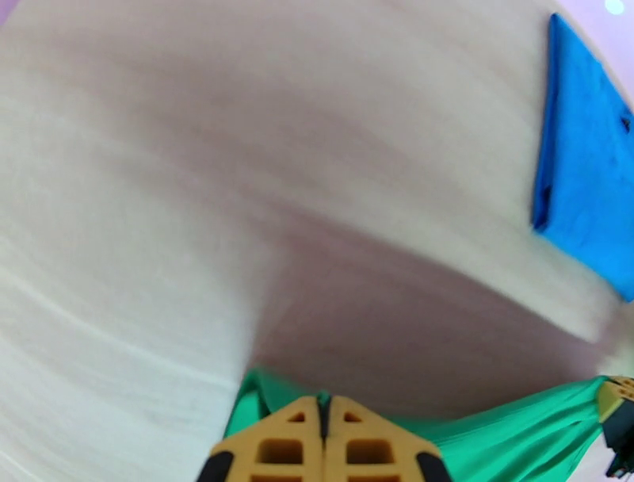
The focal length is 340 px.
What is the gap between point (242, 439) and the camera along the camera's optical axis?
2.58 inches

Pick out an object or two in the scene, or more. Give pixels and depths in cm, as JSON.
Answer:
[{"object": "folded blue T-shirt", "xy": [586, 183], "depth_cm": 18.4}]

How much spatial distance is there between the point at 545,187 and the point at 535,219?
0.080 ft

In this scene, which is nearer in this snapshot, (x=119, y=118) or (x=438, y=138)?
(x=119, y=118)

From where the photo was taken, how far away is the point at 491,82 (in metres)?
0.18

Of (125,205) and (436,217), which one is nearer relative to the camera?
(125,205)

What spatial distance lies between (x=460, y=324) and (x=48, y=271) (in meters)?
0.24

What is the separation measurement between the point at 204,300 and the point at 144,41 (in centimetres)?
14.4

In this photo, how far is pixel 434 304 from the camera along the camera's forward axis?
0.18 metres

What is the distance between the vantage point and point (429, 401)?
190 mm

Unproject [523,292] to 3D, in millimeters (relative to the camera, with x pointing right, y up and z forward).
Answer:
(142, -32, 200)

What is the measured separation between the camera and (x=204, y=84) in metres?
0.14

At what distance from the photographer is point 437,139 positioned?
6.82 inches

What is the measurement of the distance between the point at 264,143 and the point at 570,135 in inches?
8.42

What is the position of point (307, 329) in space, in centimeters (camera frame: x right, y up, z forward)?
(-0.7, -4.1, 16.7)

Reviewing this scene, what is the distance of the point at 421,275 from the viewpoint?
0.18 m

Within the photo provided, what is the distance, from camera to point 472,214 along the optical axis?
0.18 m

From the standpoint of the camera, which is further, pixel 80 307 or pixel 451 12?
pixel 451 12
